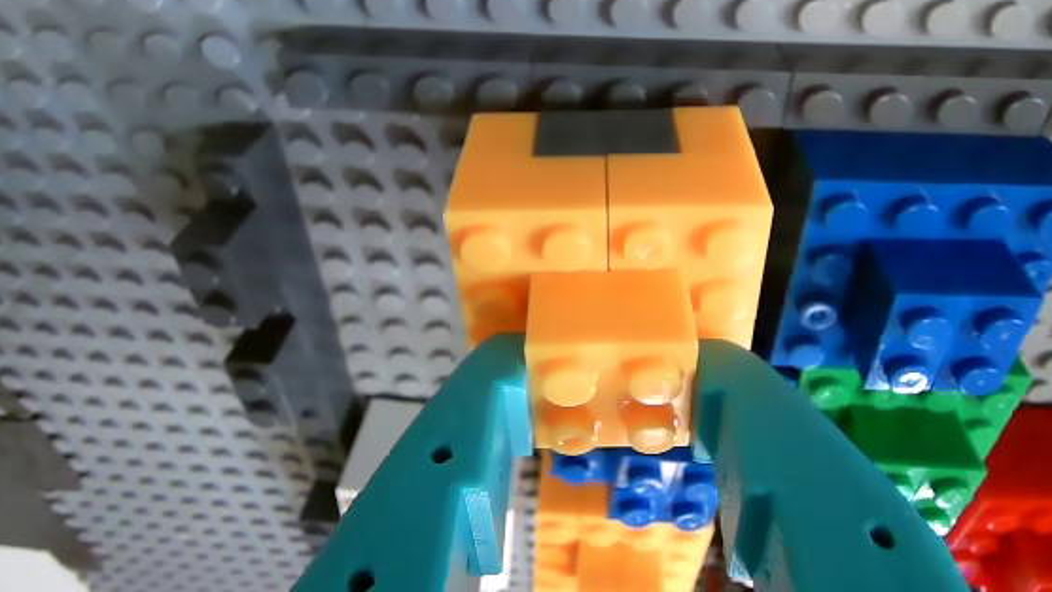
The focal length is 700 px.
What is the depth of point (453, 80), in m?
0.085
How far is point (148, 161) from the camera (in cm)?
10.9
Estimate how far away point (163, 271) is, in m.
0.124
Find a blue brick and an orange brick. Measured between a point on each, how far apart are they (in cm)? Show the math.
Blue brick: at (939, 314), depth ≈ 7.6 cm
Orange brick: at (612, 343), depth ≈ 6.8 cm
Gap in the image plane ≈ 3.5 cm
Depth gap = 7.6 − 6.8 = 0.8 cm
Total distance = √(gap in the image plane² + depth gap²) = √(3.5² + 0.8²) = 3.6 cm
